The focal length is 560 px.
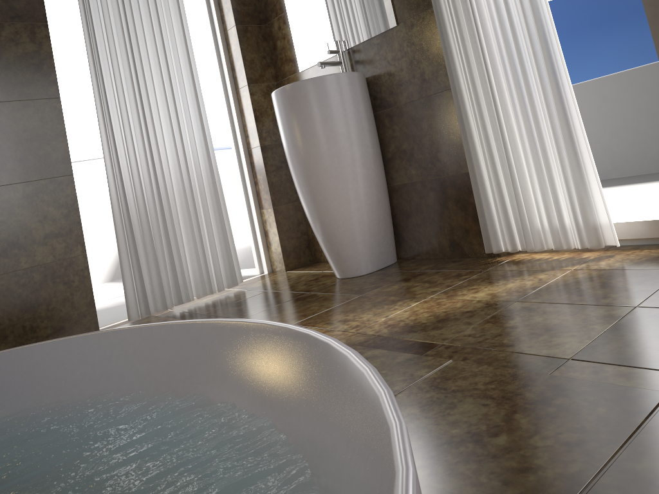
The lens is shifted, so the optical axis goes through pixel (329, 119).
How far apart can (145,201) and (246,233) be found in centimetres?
81

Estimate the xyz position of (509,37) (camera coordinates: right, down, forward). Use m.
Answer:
(0.67, -0.30, 2.08)

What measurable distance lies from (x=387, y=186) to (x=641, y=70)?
262 centimetres

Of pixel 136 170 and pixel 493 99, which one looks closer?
pixel 493 99

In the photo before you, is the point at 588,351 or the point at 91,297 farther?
the point at 91,297

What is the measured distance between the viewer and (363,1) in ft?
8.78

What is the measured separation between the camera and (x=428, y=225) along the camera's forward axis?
2.52m

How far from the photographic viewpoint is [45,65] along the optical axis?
253cm

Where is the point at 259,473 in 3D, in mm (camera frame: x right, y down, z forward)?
(-97, 492, 771)

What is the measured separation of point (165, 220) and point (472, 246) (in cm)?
142

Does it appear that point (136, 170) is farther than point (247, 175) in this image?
No

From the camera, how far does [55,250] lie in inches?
94.2

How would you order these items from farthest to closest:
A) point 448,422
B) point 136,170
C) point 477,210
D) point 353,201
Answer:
point 136,170, point 353,201, point 477,210, point 448,422

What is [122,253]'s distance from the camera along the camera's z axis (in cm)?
250

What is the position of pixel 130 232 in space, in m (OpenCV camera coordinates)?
(-0.90, 0.52, 2.53)

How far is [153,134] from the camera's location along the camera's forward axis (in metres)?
2.72

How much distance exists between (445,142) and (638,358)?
1386 mm

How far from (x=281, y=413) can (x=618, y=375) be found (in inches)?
24.1

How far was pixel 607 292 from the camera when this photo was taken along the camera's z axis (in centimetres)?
149

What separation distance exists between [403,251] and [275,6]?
1573 millimetres

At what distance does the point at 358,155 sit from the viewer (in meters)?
2.45

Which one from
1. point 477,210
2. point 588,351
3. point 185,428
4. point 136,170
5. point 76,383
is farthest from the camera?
point 136,170

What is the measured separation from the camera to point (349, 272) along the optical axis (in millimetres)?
2478
